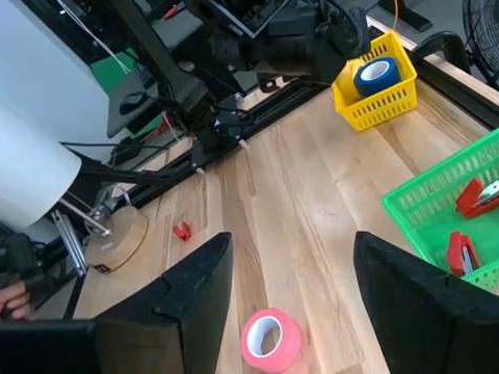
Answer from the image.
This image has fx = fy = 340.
Q: Compared to 2.9 cm, is the blue roll seen at (378, 76) wider? Answer yes or no.
A: yes
Q: What depth would a depth sensor at the camera report for the blue roll seen at (378, 76) (centimetres)?
A: roughly 47.3 cm
